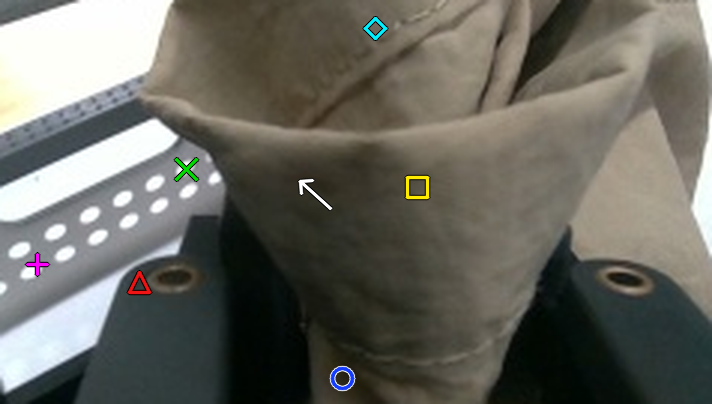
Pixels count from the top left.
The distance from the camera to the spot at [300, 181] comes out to 7 cm.
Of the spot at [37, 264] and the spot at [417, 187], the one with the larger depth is the spot at [37, 264].
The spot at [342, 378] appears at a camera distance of 8 cm.
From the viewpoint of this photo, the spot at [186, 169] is 27 cm away.
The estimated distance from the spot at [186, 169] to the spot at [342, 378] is 21 cm.
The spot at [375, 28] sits 8 cm from the camera.
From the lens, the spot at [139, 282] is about 8 cm away.
